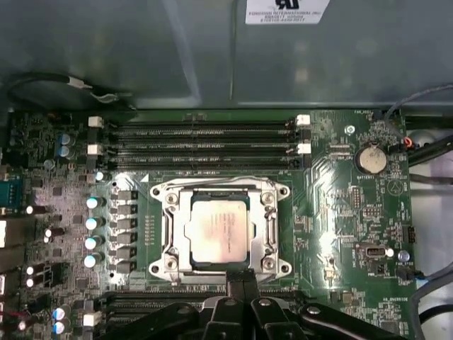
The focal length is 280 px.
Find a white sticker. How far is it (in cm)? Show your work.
Location: (263, 12)
Opposite edges: (246, 12), (323, 12)
Apparent size = 323 − 246 = 77 px
Actual size ≈ 3.0 cm
Distance = focal length × actual size / apparent size = 280 × 3.0 / 77 = 10.9 cm
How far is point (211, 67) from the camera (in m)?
0.15
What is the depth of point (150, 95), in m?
0.20
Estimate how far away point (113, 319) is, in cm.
19.5
